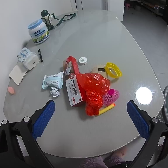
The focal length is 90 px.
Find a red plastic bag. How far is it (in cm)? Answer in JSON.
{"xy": [95, 90], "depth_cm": 25.9}
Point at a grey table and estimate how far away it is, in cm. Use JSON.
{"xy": [91, 36], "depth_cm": 54.4}
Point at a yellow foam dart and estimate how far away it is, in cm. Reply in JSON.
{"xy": [106, 109], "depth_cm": 28.7}
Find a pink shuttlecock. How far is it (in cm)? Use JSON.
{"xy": [110, 95], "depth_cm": 26.7}
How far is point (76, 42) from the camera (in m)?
0.519
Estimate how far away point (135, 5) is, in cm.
281.9
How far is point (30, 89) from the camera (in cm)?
36.9
